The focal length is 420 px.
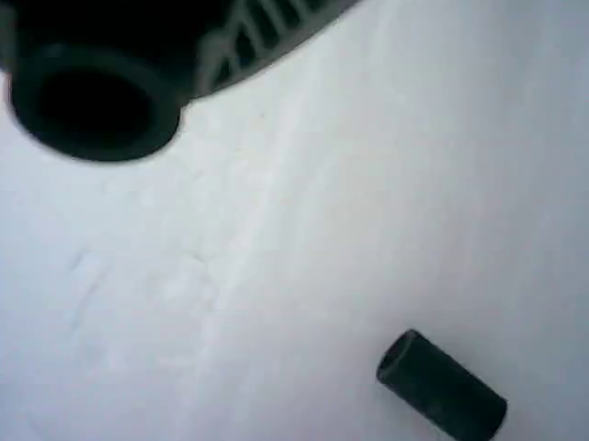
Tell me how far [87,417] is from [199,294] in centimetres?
7.8

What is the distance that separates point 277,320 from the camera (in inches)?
8.35

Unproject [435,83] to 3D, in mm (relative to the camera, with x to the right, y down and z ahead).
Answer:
(73, -71, 219)

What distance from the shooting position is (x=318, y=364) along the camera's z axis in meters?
0.215

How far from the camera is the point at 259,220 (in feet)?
0.686

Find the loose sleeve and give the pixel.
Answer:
(442, 388)

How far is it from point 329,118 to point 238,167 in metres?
0.052

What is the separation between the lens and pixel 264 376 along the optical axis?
0.214m

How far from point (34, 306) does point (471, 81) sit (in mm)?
243

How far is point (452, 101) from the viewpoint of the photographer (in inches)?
8.68

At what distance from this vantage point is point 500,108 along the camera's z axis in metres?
0.222

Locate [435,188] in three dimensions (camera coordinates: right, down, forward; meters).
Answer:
(0.074, -0.017, 0.221)

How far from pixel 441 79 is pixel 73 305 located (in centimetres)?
21.5

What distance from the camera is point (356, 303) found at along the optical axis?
0.216 m

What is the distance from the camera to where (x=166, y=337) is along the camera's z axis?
0.205 metres
